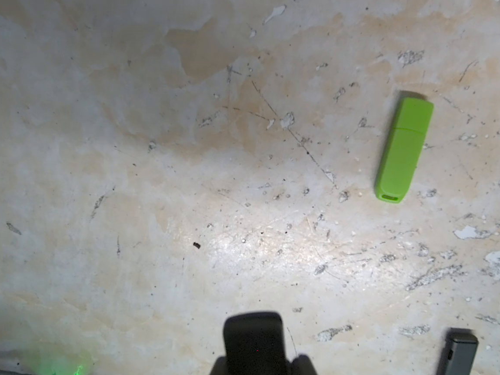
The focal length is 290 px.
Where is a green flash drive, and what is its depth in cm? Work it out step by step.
Pixel: (412, 119)
Opposite edges: (386, 145), (419, 155)
Apparent size = √((419 - 386)² + (155 - 145)²) = 34 px
True size ≈ 2.1 cm
Depth = focal length · true size / apparent size = 290 · 2.1 / 34 = 17.9 cm
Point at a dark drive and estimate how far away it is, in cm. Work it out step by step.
Pixel: (461, 342)
Opposite edges: (440, 361), (470, 370)
Apparent size = √((470 - 440)² + (370 - 361)²) = 31 px
True size ≈ 2.2 cm
Depth = focal length · true size / apparent size = 290 · 2.2 / 31 = 20.6 cm
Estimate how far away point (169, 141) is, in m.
0.185
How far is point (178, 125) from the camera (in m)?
0.182
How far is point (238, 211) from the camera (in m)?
0.195
